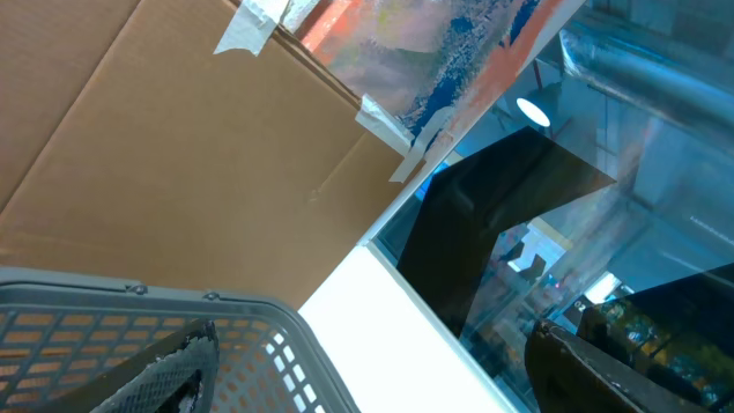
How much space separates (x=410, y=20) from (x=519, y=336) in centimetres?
58.5

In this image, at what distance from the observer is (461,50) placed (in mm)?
690

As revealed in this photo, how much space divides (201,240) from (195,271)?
0.071 metres

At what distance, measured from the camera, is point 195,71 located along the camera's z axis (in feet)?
1.442

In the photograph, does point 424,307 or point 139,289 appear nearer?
point 139,289

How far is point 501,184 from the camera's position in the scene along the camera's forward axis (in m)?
0.802

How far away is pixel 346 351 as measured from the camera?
2.738 ft

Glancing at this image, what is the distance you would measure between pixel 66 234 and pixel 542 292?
0.753 meters

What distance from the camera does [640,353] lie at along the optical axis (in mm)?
599

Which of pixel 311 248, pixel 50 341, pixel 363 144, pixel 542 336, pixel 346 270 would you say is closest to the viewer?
pixel 542 336

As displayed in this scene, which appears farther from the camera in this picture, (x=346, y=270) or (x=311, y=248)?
(x=346, y=270)

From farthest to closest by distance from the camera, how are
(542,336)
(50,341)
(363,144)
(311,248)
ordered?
(311,248)
(363,144)
(50,341)
(542,336)

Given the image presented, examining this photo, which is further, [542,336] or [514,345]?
[514,345]

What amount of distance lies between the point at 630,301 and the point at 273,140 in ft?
2.115

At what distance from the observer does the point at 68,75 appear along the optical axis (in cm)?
37.5

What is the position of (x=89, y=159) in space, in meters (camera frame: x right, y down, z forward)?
(-0.320, -0.055, 0.432)

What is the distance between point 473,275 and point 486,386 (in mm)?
209

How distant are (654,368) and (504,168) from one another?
437mm

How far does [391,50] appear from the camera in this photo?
1.954 ft

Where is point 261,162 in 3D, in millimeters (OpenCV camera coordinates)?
(-161, -67, 577)

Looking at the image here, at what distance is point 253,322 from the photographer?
583 mm

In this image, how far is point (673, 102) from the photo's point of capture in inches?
35.74

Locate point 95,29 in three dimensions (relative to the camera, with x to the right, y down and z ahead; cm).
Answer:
(-26.4, -17.2, 36.5)
